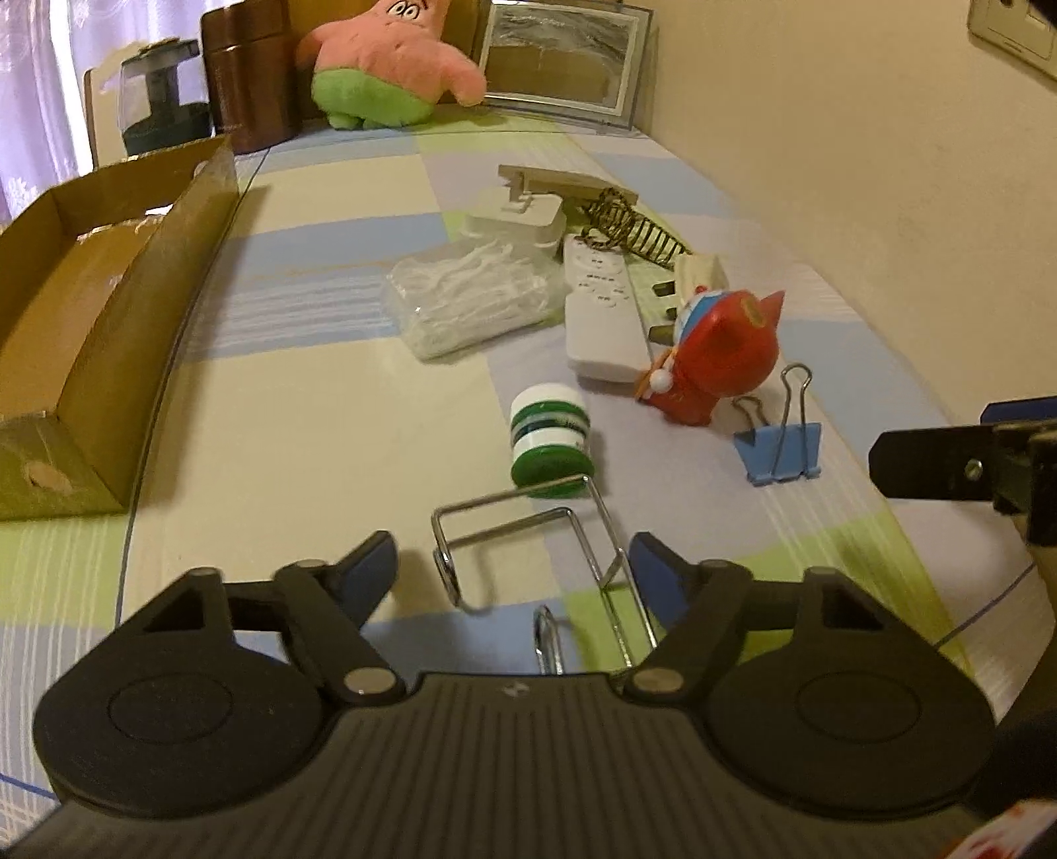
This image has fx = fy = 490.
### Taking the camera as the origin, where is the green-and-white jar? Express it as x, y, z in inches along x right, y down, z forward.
(0.5, 0.0, 6.9)

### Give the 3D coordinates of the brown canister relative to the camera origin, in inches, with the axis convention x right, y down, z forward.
(-11.5, -16.2, 14.2)

